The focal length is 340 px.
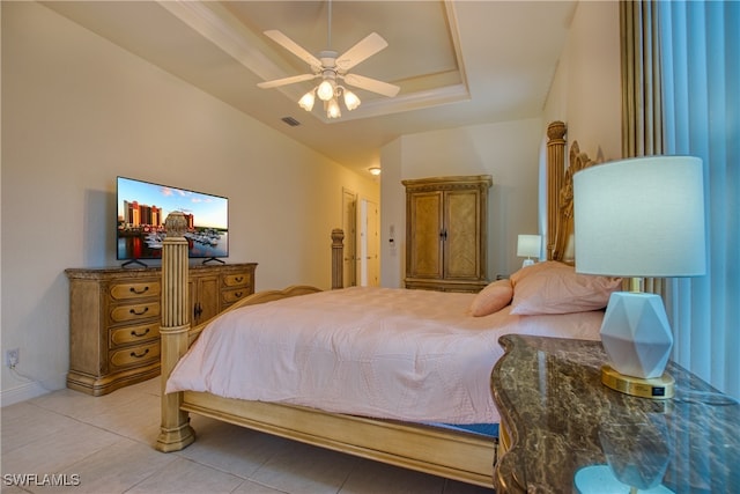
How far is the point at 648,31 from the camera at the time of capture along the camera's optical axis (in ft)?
3.85

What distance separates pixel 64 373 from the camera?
2639mm

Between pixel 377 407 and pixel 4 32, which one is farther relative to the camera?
pixel 4 32

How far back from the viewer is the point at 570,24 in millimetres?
2582

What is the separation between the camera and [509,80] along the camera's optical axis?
3447 mm

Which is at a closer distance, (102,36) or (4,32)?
(4,32)

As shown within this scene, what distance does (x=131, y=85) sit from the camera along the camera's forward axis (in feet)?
10.1

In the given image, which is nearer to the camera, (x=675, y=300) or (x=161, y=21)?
(x=675, y=300)

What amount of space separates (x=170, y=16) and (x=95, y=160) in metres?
1.29

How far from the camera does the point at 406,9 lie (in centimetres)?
283

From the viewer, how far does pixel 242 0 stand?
2725mm

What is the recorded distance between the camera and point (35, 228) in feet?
8.13

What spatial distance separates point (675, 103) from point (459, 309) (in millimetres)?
1446

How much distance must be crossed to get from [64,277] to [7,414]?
95 centimetres

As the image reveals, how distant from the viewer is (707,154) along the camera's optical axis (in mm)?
929

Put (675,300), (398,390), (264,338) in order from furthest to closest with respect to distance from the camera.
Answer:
(264,338), (398,390), (675,300)

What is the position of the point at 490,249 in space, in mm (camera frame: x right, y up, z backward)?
(1621, -31, -4598)

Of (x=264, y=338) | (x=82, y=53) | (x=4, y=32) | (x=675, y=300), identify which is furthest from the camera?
(x=82, y=53)

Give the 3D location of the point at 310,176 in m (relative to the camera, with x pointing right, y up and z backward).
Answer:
(-1.01, 1.19, -5.79)

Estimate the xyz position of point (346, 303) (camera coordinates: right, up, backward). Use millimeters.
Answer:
(-149, -357, -2158)

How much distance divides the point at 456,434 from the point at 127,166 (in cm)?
336

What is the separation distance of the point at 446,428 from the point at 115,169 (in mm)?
3286

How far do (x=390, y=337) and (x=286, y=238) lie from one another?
13.1 feet
